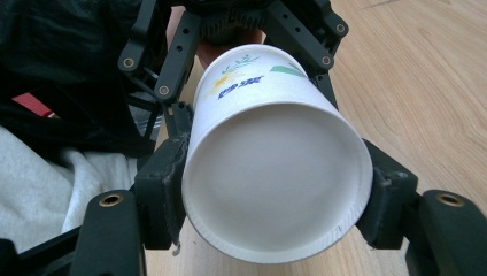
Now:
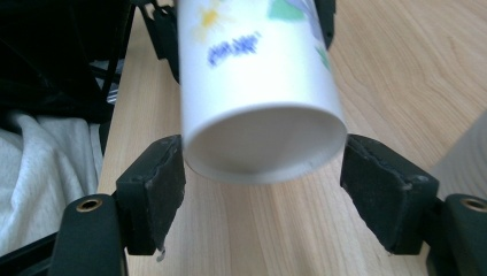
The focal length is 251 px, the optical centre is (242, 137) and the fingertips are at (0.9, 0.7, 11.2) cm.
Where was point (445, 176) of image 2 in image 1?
out of view
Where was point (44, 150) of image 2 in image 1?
[92, 184]
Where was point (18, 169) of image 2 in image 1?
[68, 200]
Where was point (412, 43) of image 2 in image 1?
[448, 90]
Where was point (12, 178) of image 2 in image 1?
[60, 206]
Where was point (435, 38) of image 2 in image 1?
[473, 85]
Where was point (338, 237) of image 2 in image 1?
out of view
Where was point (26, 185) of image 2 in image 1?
[78, 217]
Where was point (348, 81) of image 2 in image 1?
[380, 129]
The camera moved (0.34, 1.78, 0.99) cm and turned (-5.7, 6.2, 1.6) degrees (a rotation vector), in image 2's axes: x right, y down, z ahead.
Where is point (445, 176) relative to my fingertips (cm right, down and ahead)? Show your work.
Same point in image 1: out of view, so can't triangulate
Estimated depth ≈ 13.0 cm
Right of the camera = (x − centre x) × depth ÷ focal length = (445 − 242) × 13.0 ÷ 251 = 10.5 cm
Down from the camera = (y − centre y) × depth ÷ focal length = (176 − 137) × 13.0 ÷ 251 = 2.0 cm
Offset = (right, down, depth) − fingertips = (10.5, 2.0, 13.0) − (0.9, 0.7, 11.2) = (9.6, 1.3, 1.8) cm
Between the fingers? no
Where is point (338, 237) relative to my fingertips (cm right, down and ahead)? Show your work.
Same point in image 1: out of view, so can't triangulate
Estimated depth ≈ 16.3 cm
Right of the camera = (x − centre x) × depth ÷ focal length = (338 − 242) × 16.3 ÷ 251 = 6.2 cm
Down from the camera = (y − centre y) × depth ÷ focal length = (237 − 137) × 16.3 ÷ 251 = 6.5 cm
Offset = (right, down, depth) − fingertips = (6.2, 6.5, 16.3) − (0.9, 0.7, 11.2) = (5.3, 5.8, 5.1) cm
Between the fingers? no
